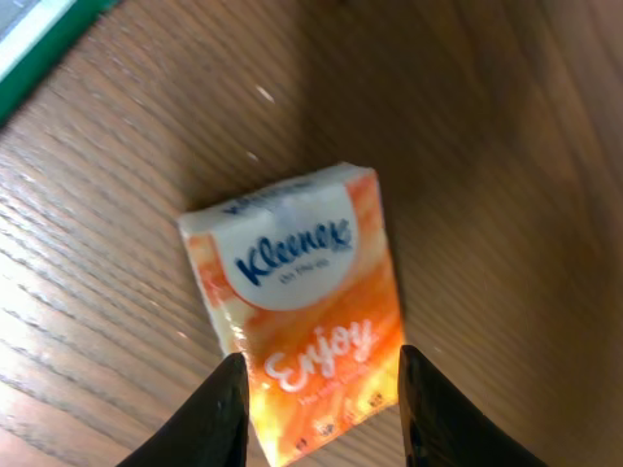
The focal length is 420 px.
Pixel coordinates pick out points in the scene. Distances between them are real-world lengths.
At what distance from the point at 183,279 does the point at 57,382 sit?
45 mm

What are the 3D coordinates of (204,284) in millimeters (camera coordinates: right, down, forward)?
(-25, 12, 99)

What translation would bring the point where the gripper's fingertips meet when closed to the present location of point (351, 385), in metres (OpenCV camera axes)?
(0.012, 0.011, 0.031)

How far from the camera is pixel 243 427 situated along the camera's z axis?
87mm

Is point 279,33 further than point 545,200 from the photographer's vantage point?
No

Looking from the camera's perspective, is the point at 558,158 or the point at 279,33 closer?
the point at 279,33

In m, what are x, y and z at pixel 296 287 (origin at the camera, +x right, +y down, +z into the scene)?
(-0.004, 0.014, 0.107)

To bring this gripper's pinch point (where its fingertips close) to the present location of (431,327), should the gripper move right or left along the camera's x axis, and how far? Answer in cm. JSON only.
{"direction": "right", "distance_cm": 4.7}

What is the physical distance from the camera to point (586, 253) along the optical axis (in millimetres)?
187

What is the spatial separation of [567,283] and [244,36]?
0.170 meters

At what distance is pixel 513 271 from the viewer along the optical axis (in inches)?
6.81

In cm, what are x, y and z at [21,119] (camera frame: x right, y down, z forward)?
(-7.0, -2.7, 10.1)

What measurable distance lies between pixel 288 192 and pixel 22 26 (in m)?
0.067

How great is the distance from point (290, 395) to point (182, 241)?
0.053 m

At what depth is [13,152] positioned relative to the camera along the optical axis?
102mm

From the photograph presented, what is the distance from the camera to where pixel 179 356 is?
131mm

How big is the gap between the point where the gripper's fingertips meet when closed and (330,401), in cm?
3.3

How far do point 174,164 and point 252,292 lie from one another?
43 mm

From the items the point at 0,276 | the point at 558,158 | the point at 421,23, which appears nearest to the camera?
the point at 0,276

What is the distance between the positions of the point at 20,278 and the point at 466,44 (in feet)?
0.495

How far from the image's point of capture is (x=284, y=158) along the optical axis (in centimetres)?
12.7

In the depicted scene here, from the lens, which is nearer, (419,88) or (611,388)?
(419,88)

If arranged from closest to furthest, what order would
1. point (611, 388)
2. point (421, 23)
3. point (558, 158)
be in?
point (421, 23) < point (558, 158) < point (611, 388)

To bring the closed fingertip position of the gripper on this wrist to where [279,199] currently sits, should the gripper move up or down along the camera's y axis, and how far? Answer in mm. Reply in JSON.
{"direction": "up", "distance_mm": 43}

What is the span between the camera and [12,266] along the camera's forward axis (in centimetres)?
10.8

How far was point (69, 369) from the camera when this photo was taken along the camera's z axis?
0.120 meters

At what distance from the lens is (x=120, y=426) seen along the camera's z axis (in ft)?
0.426
